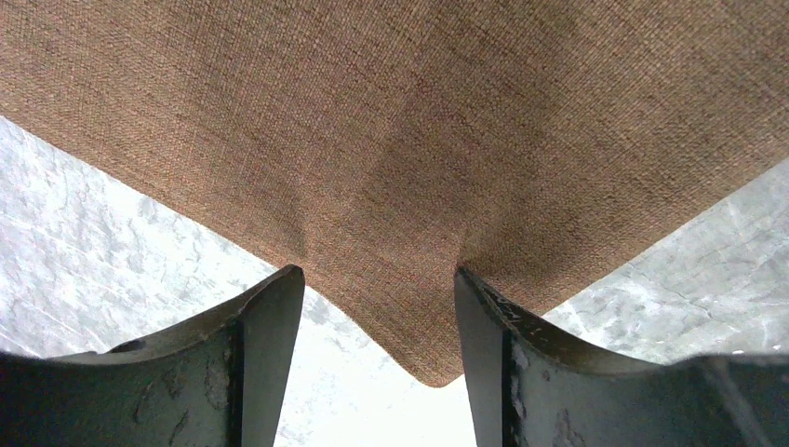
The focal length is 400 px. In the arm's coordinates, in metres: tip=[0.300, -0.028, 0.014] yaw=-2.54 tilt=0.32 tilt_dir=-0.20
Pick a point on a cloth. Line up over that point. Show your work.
Cloth: pixel (398, 140)
Going straight down, the gripper lands at: (380, 264)
Error right in the picture ≈ 0.007 m
Error up in the picture ≈ 0.052 m
Picture right, in the arm's axes = (cos(yaw), sin(yaw)) = (cos(-2.54), sin(-2.54)) = (-0.824, -0.566)
Picture up, in the arm's axes = (-sin(yaw), cos(yaw)) = (0.566, -0.824)
Move = error right * picture right + error up * picture up = 0.007 * (-0.824, -0.566) + 0.052 * (0.566, -0.824) = (0.024, -0.047) m
Goal = tip + move = (0.300, -0.028) + (0.024, -0.047) = (0.324, -0.075) m
Distance to move = sqrt(0.024^2 + (-0.047)^2) = 0.053 m
Lined up to begin with (within 0.02 m)? 0.053 >= 0.02, so no
